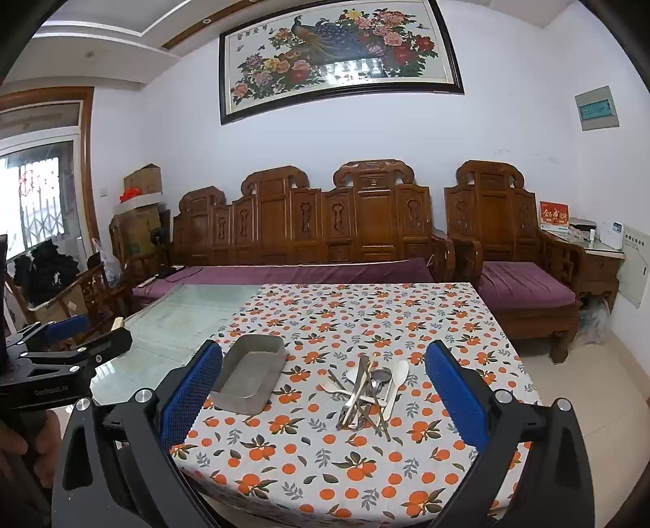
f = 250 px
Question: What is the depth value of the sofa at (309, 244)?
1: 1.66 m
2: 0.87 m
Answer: 1

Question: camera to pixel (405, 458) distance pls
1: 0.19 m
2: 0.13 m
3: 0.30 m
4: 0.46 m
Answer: 3

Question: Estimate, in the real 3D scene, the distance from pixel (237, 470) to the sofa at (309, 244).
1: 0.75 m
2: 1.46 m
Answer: 2

